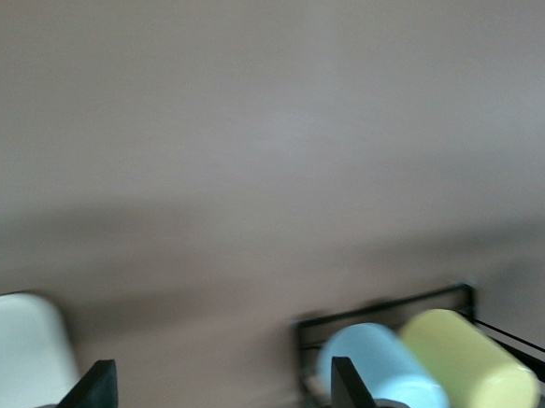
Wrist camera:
<question>What's the straight-line gap from fingertip to the light blue cup? Answer in a sentence.</question>
<answer>The light blue cup is located 154 millimetres from the end effector's fingertips.</answer>
